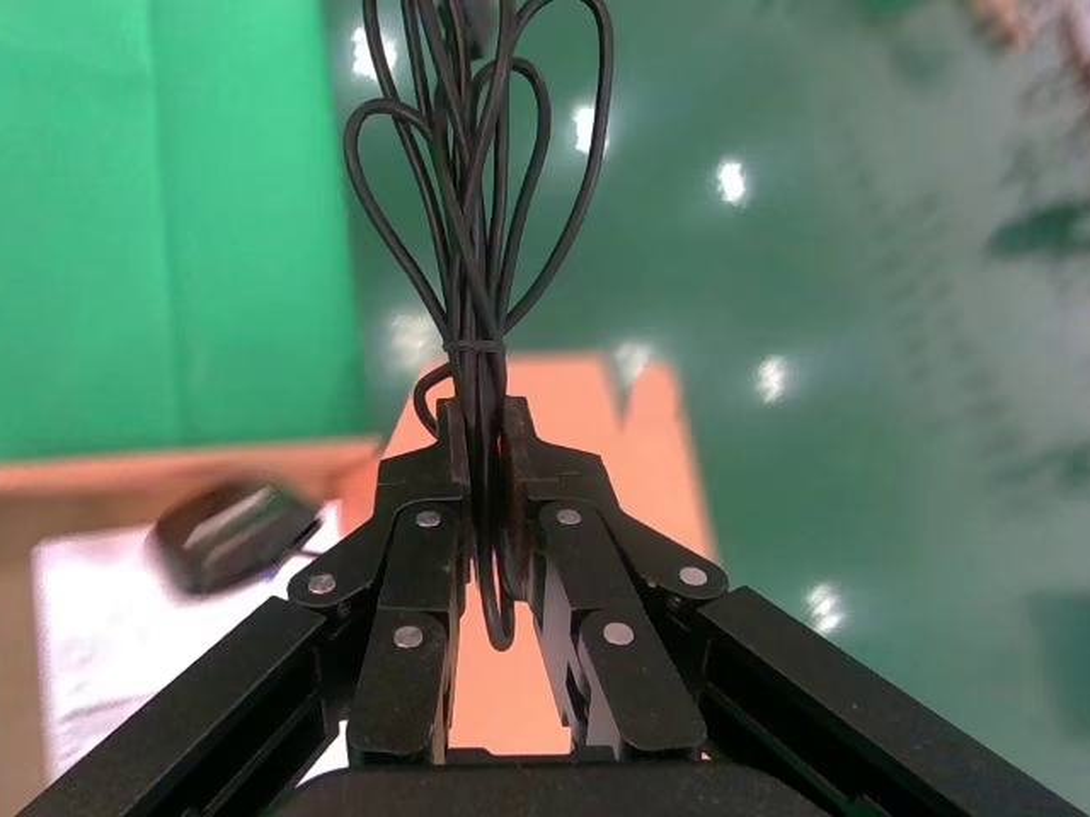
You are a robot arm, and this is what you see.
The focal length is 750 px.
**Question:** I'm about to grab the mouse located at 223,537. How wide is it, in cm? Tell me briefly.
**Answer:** Measured across, the mouse located at 223,537 comes to 4.5 cm.

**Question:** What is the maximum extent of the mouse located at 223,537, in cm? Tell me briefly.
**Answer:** The estimate for the length of the mouse located at 223,537 is 6.5 cm.

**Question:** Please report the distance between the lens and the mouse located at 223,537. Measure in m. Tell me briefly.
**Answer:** The distance between the lens and the mouse located at 223,537 is 0.327 m.

